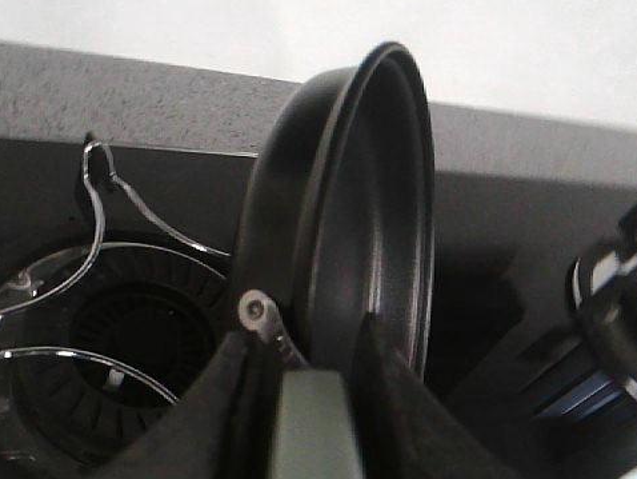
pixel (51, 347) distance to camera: 29.9 centimetres
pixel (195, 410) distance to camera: 8.8 centimetres
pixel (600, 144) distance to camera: 74.5 centimetres
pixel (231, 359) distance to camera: 10.7 centimetres
